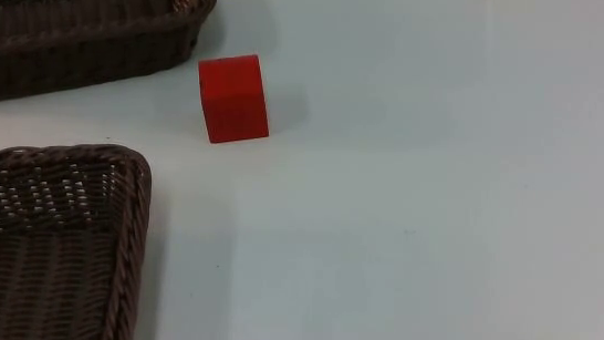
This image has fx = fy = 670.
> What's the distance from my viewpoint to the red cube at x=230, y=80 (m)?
Somewhere near 0.534 metres.
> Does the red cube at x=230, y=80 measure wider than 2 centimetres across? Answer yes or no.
Yes.
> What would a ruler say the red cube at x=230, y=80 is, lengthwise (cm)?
Probably 6.7 centimetres.
